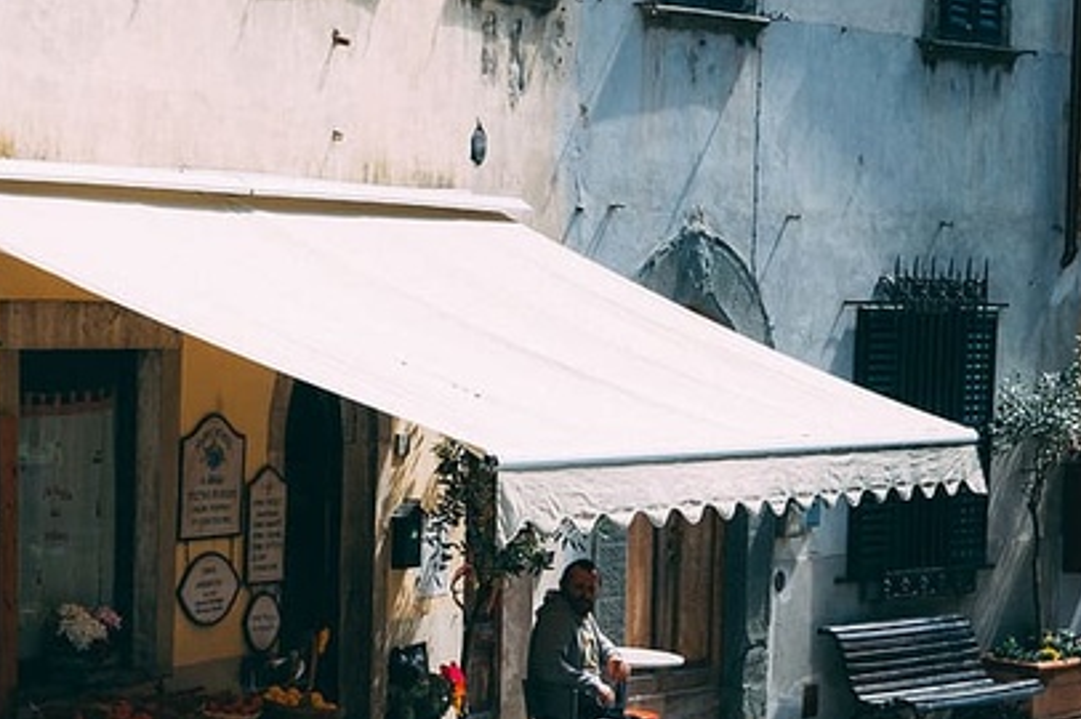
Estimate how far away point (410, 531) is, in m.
14.766
